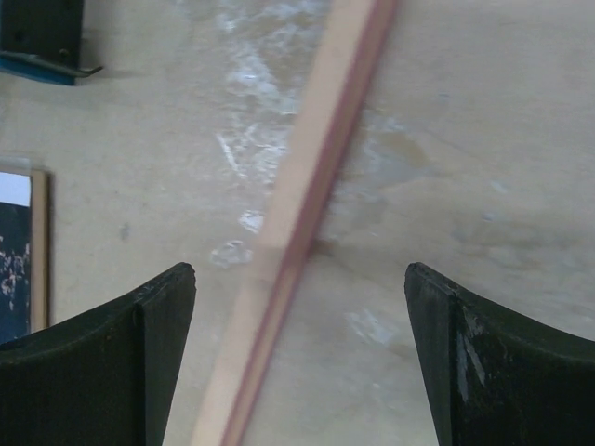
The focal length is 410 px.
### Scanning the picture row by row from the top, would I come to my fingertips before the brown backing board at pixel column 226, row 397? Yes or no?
yes

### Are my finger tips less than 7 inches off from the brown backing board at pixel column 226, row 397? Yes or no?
yes

